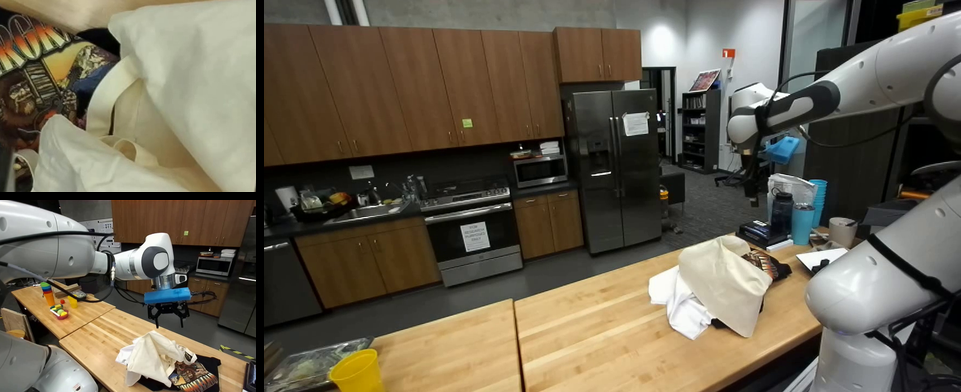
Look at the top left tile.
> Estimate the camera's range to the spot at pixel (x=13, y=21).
46.8 cm.
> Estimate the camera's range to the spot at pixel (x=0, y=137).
47.3 cm.
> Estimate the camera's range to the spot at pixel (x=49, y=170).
39.7 cm.
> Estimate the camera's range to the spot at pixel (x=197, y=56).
36.6 cm.
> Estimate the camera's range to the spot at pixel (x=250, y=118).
33.4 cm.
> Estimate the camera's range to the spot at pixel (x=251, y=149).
33.4 cm.
